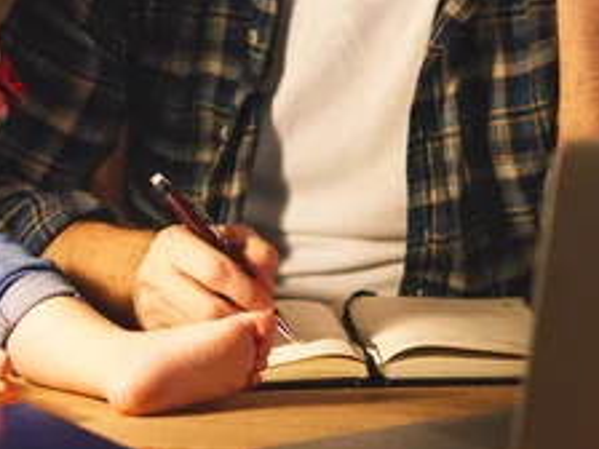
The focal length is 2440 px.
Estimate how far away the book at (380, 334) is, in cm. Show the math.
Edge pixels: (277, 345), (530, 339)
Physical span ≈ 16.9 cm
Apparent span = √((530 - 277)² + (345 - 339)²) = 253 px
Depth = focal length × physical span / apparent span = 2440 × 16.9 / 253 = 163.0 cm
